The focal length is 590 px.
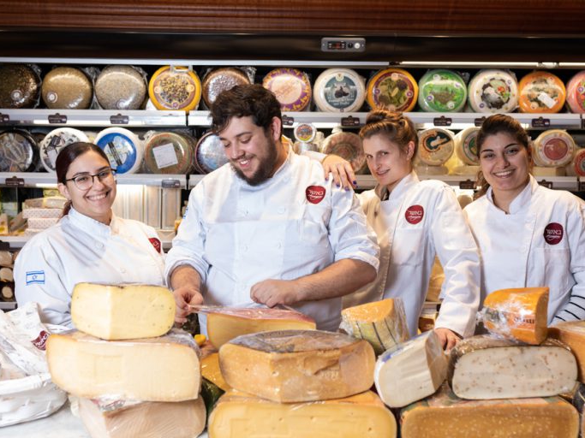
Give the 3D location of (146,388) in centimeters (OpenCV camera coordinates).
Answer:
(-28, 32, 111)

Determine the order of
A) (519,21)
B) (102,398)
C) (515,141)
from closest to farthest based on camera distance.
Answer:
(102,398) < (515,141) < (519,21)

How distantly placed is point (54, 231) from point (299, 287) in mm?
1006

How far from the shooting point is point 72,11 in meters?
3.36

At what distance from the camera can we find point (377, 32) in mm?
3462

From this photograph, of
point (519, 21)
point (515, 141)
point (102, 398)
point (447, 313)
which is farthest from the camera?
point (519, 21)

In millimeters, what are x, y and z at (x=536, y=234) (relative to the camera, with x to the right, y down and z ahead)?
(869, 56, 2091)

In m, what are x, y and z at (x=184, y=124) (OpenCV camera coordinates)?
(-0.65, -0.57, 3.58)

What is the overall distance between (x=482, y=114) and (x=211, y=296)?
237cm

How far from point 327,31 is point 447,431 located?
2.79 m

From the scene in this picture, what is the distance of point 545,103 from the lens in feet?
12.1

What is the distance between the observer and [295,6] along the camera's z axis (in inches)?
134

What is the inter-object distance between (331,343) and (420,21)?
2814 millimetres

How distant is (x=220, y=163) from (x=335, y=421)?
2.67 metres

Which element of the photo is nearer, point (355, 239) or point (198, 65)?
point (355, 239)

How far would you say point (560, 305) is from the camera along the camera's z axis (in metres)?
2.06

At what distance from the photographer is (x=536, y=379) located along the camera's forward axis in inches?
43.9

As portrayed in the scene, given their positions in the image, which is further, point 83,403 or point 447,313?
point 447,313

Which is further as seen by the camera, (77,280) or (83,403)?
(77,280)

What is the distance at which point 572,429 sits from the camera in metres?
1.09

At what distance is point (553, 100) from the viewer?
3.68 m

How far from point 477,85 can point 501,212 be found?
175cm

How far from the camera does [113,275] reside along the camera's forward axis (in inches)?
82.8
